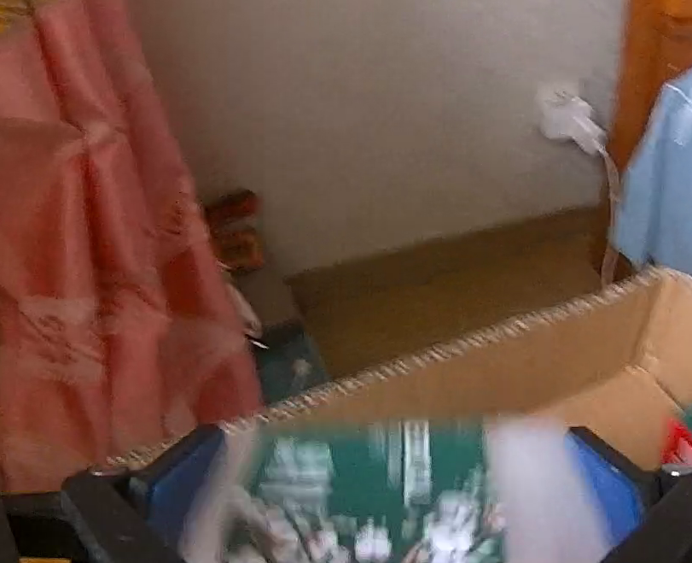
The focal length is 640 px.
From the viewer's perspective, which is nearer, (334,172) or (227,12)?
(227,12)

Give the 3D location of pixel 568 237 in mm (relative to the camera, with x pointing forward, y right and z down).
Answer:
(1171, 426, -86)

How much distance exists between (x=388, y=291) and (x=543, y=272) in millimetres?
287

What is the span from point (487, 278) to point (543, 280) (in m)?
0.10

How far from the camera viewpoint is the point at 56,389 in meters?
0.56

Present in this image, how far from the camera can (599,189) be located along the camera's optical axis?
114.8 cm

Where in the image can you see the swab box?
[366,510]

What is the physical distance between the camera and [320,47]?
850 mm

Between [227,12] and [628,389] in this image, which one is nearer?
[628,389]

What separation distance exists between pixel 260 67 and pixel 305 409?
0.71 meters

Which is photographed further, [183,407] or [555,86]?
[555,86]

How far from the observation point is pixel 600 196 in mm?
1086

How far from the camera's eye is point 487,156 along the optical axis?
104.6cm

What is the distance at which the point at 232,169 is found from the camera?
0.93 m

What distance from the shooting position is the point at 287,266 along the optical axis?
1.07 m

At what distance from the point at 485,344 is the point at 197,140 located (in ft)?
2.41

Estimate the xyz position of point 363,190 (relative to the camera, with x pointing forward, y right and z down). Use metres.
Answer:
(1.024, 0.028, -0.147)

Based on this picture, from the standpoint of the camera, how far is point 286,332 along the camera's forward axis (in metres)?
0.87
